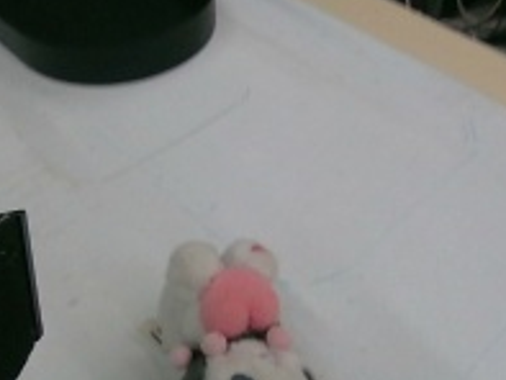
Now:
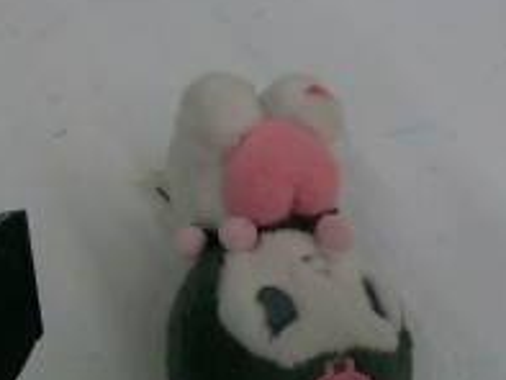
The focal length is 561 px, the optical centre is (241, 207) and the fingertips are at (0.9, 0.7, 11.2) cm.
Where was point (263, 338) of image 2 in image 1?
out of view
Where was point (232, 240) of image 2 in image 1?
[210, 347]
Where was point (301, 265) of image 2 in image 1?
[259, 360]
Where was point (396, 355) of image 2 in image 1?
out of view
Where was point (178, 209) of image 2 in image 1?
[168, 341]
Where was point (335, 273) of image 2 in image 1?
[282, 363]
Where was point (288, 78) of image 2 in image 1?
[238, 242]
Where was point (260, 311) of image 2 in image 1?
out of view
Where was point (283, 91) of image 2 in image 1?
[236, 250]
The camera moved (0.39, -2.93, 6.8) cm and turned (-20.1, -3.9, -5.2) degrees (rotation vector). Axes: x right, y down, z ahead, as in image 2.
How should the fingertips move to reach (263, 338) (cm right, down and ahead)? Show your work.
In image 1: out of view, so can't triangulate
Estimated depth ≈ 11.9 cm
Right of the camera = (x - centre x) × depth / focal length = (263 - 241) × 11.9 / 561 = 0.5 cm
Down from the camera = (y - centre y) × depth / focal length = (338 - 207) × 11.9 / 561 = 2.8 cm
From the fingertips = (right, down, depth) - fingertips = (0.5, 2.8, 11.9) - (0.9, 0.7, 11.2) = (-0.4, 2.1, 0.7) cm
Is that point where the fingertips would close? no
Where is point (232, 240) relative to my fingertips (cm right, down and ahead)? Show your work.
In image 1: (210, 347)
Lens distortion: small
With the camera's turn undone = (210, 347) rotated by (20.1, 3.9, 5.2) degrees = (245, 146)
Disparity in y = 146 - 240 = -94 px
Pixels from centre = 146 - 207 = -61 px
Depth = (focal length × move down - pixels from centre × move ahead) / disparity = (561 × (-2.93) - (-61) × 6.8) / (-94) = (-1643.73 - (-414.8)) / (-94) = -1228.93 / (-94) = 13.1 cm
Right of the camera = (x - centre x) × depth / focal length = (232 - 241) × 13.1 / 561 = -0.2 cm
Down from the camera = (y - centre y) × depth / focal length = (240 - 207) × 13.1 / 561 = 0.8 cm
From the fingertips = (right, down, depth) - fingertips = (-0.2, 0.8, 13.1) - (0.9, 0.7, 11.2) = (-1.1, 0.1, 1.9) cm
Is that point where the fingertips would close? no
